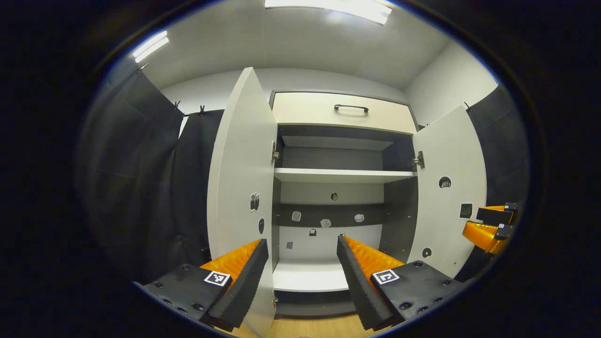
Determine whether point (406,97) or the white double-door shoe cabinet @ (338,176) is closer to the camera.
white double-door shoe cabinet @ (338,176)
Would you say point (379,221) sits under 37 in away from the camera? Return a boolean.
True
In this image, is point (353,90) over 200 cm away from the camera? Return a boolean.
False
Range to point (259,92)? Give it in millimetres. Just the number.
254
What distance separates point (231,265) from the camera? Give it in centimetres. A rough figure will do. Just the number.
8
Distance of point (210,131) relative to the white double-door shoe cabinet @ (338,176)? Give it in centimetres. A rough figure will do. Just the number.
87
